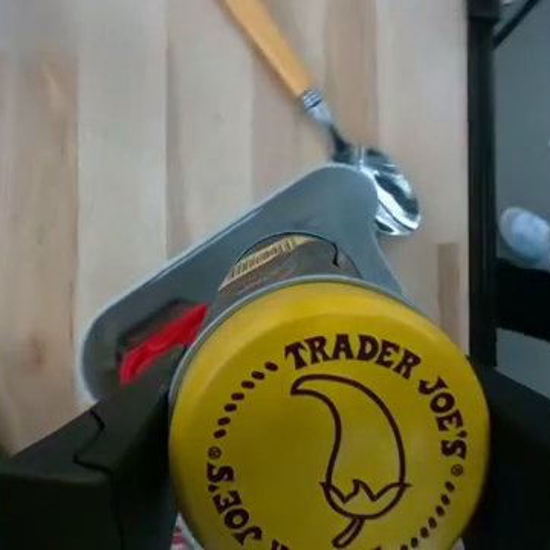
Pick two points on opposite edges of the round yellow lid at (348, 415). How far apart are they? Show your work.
Actual size ~ 4.6 cm
Endpoints: (173, 415), (486, 415)
Apparent size = 486 - 173 = 313 px
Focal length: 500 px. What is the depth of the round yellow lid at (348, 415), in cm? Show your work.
Distance from the camera = focal length * actual size / apparent size = 500 * 4.6 / 313 = 7.3 cm
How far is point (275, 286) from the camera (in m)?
0.078
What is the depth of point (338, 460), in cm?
7.2
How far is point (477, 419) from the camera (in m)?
0.073
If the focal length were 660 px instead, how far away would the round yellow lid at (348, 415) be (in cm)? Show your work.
Distance from the camera = focal length * actual size / apparent size = 660 * 4.6 / 313 = 9.7 cm
